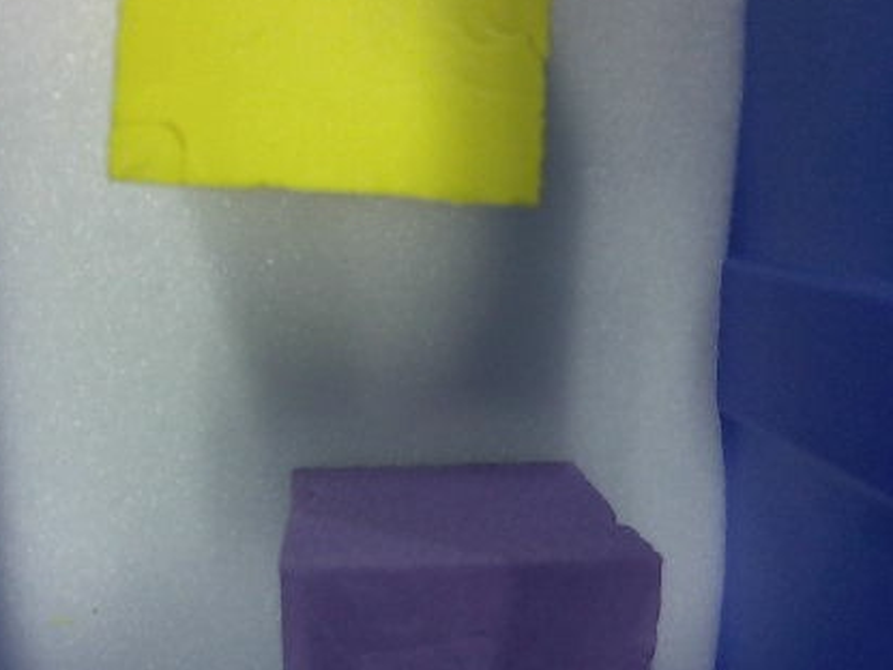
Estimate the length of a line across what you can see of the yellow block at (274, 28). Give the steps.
Real span: about 5.8 cm
Edges: (118, 19), (547, 45)
Apparent span = sqrt((547 - 118)^2 + (45 - 19)^2) = 430 px
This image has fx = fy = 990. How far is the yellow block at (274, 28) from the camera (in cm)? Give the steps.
Depth = focal length * real span / apparent span = 990 * 5.8 / 430 = 13.4 cm
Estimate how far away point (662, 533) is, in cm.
21.4
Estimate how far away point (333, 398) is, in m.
0.206
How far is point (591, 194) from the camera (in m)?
0.200
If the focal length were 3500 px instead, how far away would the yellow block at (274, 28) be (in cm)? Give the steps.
Depth = focal length * real span / apparent span = 3500 * 5.8 / 430 = 47.2 cm
